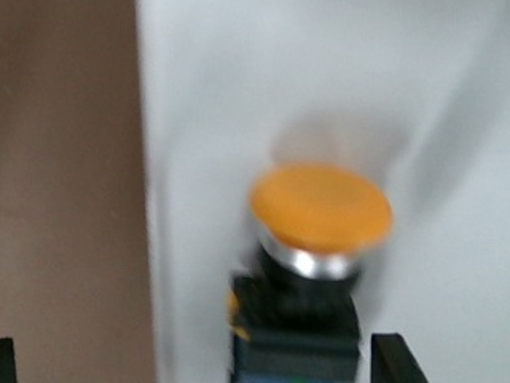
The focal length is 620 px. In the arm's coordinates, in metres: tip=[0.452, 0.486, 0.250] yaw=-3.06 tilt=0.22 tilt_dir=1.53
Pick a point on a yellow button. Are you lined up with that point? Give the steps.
Yellow button: pixel (317, 208)
Going straight down, the gripper lands at: (204, 262)
Gap right in the picture ~ 0.035 m
Gap up in the picture ~ 0.027 m
Picture right, in the arm's axes = (cos(yaw), sin(yaw)) = (cos(-3.06), sin(-3.06)) = (-0.997, -0.082)
Picture up, in the arm's axes = (-sin(yaw), cos(yaw)) = (0.082, -0.997)
Move = gap right * picture right + gap up * picture up = 0.035 * (-0.997, -0.082) + 0.027 * (0.082, -0.997) = (-0.033, -0.030) m
New position = tip + move = (0.452, 0.486) + (-0.033, -0.030) = (0.419, 0.456) m
Distance to move = sqrt((-0.033)**2 + (-0.030)**2) = 0.045 m
Lined up (within 0.02 m)? 0.045 >= 0.02, so no
